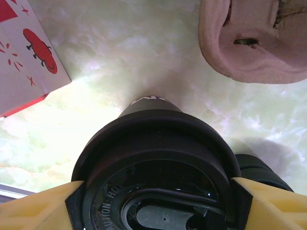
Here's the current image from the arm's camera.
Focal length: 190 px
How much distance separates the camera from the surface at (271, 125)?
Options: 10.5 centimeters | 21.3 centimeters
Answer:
21.3 centimeters
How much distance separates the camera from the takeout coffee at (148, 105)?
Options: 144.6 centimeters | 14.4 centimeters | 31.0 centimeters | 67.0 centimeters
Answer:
14.4 centimeters
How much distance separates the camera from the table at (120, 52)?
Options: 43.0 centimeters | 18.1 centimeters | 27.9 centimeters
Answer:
18.1 centimeters
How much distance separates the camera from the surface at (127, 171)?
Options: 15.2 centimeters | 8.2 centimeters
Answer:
8.2 centimeters
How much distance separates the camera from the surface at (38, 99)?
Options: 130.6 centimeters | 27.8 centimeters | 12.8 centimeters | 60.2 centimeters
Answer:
12.8 centimeters
